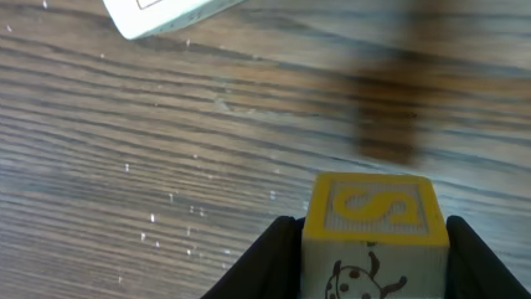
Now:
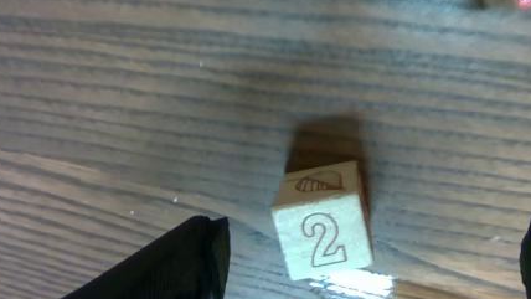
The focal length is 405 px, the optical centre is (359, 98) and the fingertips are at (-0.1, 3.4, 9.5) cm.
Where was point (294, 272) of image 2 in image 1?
[122, 23]
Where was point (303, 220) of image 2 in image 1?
out of view
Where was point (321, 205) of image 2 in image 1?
out of view
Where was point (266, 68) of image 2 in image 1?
out of view
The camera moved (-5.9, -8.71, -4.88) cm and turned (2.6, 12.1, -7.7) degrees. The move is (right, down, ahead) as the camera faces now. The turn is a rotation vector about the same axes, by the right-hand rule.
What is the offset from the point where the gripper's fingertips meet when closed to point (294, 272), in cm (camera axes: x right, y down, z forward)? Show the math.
Match in image 1: (122, 23)
Lens distortion: small
Without the rotation = (122, 23) rotated by (-2.6, -12.1, 7.7) degrees = (6, -11)
Parallax in x = 6 − 294 = -288 px
Pixels from centre = 6 − 359 = -353 px
Depth = (focal length × move right − pixels from centre × move ahead) / parallax = (405 × (-5.9) − (-353) × (-4.88)) / (-288) = (-2389.5 − 1722.64) / (-288) = -4112.14 / (-288) = 14.3 cm
Right of the camera = (x − centre x) × depth / focal length = (294 − 359) × 14.3 / 405 = -2.3 cm
Down from the camera = (y − centre y) × depth / focal length = (272 − 98) × 14.3 / 405 = 6.1 cm
From the fingertips = (right, down, depth) − fingertips = (-2.3, 6.1, 14.3) − (-0.1, 3.4, 9.5) = (-2.2, 2.7, 4.8) cm
Between the fingers? no
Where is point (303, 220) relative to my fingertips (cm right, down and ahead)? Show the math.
Match in image 1: out of view, so can't triangulate
Depth ≈ 13.7 cm
Right of the camera = (x − centre x) × depth / focal length = (303 − 359) × 13.7 / 405 = -1.9 cm
Down from the camera = (y − centre y) × depth / focal length = (220 − 98) × 13.7 / 405 = 4.1 cm
From the fingertips = (right, down, depth) − fingertips = (-1.9, 4.1, 13.7) − (-0.1, 3.4, 9.5) = (-1.8, 0.7, 4.2) cm
Between the fingers? no
